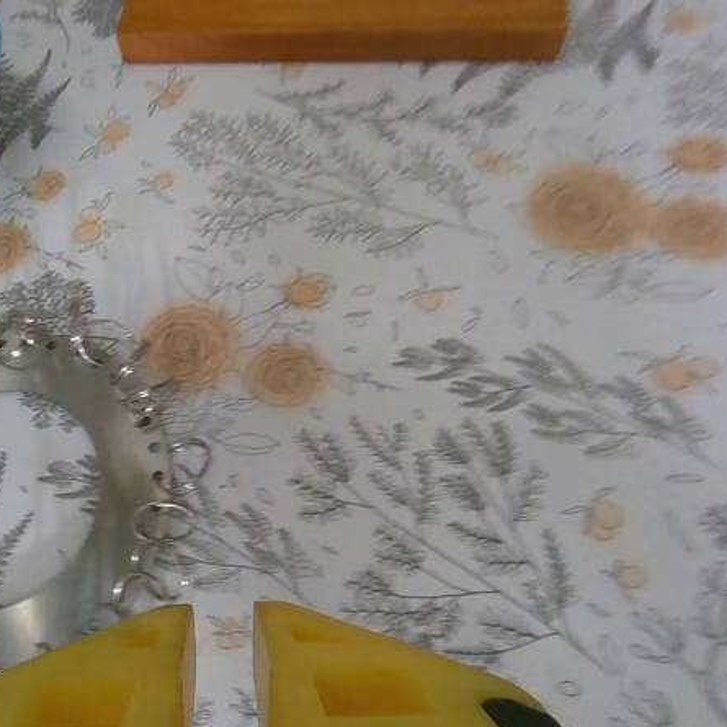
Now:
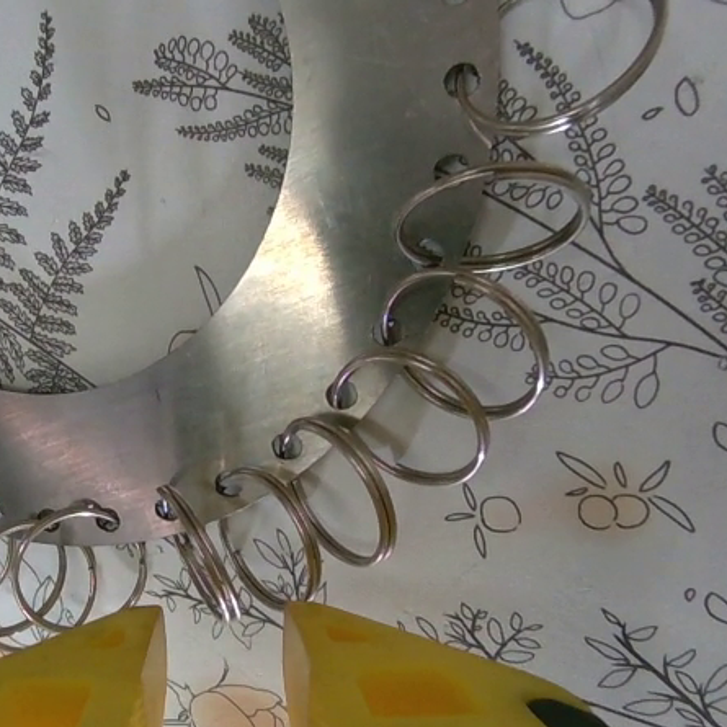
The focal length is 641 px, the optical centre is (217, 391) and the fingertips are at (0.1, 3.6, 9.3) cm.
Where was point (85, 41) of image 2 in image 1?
[18, 461]
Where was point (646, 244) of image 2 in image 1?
[227, 530]
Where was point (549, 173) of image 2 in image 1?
[187, 508]
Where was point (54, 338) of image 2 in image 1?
out of view
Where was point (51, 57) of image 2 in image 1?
[4, 468]
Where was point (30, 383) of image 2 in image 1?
out of view
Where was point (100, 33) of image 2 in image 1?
[25, 459]
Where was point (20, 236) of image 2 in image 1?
out of view
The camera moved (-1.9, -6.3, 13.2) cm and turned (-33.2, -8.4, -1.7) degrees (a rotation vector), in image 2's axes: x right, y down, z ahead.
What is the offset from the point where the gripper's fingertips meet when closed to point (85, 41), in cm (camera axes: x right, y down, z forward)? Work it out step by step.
Match in image 1: (18, 461)
Lens distortion: small, but the shift is too small to rely on once the turn is undone
Depth: about 10.0 cm
Right of the camera = (x - centre x) * depth / focal length = (85 - 217) * 10.0 / 641 = -2.1 cm
Down from the camera = (y - centre y) * depth / focal length = (41 - 391) * 10.0 / 641 = -5.5 cm
From the fingertips = (right, down, depth) - fingertips = (-2.1, -5.5, 10.0) - (0.1, 3.6, 9.3) = (-2.2, -9.1, 0.7) cm
Would the fingertips close on that exact spot? no
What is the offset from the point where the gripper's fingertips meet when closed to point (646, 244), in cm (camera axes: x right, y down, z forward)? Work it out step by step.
Match in image 1: (227, 530)
Lens distortion: small
Corrected for the turn = (227, 530) rotated by (33.2, 8.4, 1.7) degrees = (329, 146)
Disparity in x = 329 - 646 = -317 px
Pixels from centre = 329 - 217 = 112 px
Depth = (focal length * move right - pixels from centre * move ahead) / disparity = (641 * (-1.9) - 112 * 13.2) / (-317) = (-1217.9 - 1478.4) / (-317) = -2696.3 / (-317) = 8.5 cm
Right of the camera = (x - centre x) * depth / focal length = (646 - 217) * 8.5 / 641 = 5.7 cm
Down from the camera = (y - centre y) * depth / focal length = (244 - 391) * 8.5 / 641 = -1.9 cm
From the fingertips = (right, down, depth) - fingertips = (5.7, -1.9, 8.5) - (0.1, 3.6, 9.3) = (5.6, -5.5, -0.8) cm
Would the fingertips close on that exact spot? no
